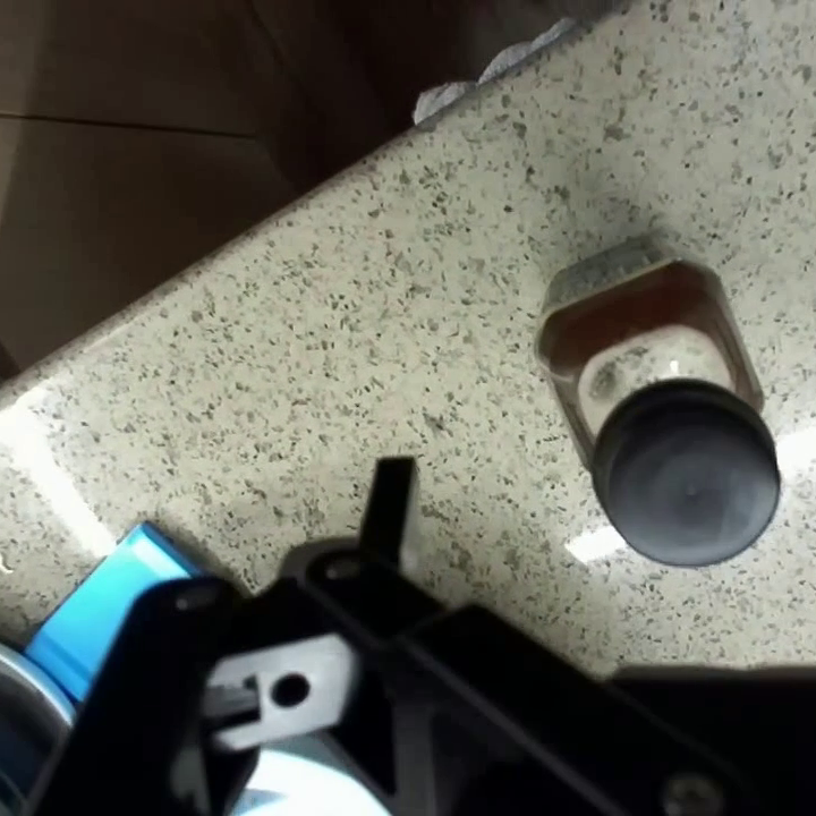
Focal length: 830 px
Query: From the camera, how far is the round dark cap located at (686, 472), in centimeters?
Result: 17.9 cm
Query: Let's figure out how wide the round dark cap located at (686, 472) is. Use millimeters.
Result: 39 mm
